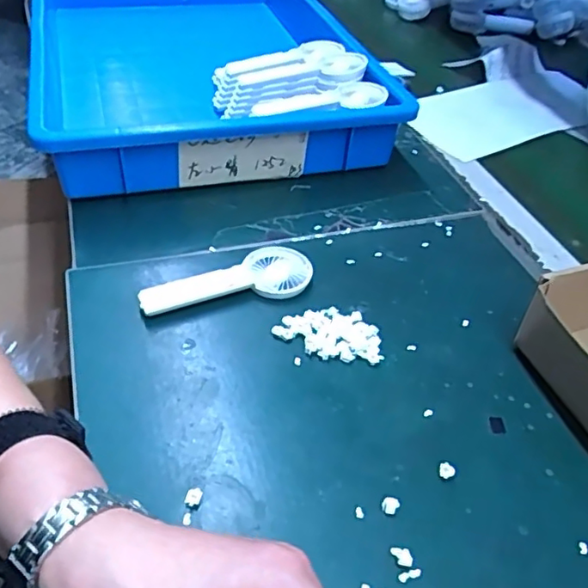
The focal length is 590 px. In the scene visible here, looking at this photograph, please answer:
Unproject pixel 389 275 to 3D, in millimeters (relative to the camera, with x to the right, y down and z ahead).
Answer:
(86, -17, 525)

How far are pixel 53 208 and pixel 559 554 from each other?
101.8 centimetres

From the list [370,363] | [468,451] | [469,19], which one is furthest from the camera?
[469,19]

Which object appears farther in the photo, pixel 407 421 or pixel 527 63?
pixel 527 63

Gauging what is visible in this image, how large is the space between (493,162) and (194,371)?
1.527ft

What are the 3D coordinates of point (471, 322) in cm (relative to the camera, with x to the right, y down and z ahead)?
(14.7, 2.4, 48.5)

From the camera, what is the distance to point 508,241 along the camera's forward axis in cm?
58.3

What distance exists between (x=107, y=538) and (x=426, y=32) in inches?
42.78

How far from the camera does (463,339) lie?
0.474m

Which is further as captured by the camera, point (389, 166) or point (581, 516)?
point (389, 166)

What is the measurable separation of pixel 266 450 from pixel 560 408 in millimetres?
215

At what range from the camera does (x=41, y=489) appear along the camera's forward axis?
0.227 meters

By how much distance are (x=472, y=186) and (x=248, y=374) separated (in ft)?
1.191

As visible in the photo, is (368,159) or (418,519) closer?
(418,519)

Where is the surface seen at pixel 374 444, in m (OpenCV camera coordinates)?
(0.053, 0.100, 0.389)

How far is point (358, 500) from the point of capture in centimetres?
35.8

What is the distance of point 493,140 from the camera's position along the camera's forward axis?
2.635ft

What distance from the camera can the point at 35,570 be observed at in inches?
8.21

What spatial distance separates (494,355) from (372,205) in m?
0.209

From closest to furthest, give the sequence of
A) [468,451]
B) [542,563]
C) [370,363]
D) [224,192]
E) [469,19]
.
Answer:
[542,563] → [468,451] → [370,363] → [224,192] → [469,19]

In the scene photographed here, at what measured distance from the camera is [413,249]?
0.560 metres

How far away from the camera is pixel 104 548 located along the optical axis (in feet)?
0.689

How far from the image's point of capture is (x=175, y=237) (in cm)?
54.1
